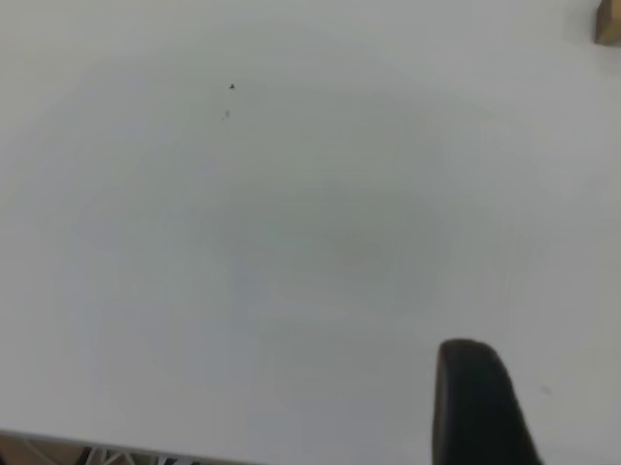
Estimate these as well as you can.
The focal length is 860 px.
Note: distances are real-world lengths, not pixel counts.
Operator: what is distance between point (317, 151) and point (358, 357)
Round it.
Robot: 5 in
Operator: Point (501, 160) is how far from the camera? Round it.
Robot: 21 in
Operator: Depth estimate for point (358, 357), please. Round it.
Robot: 19 in
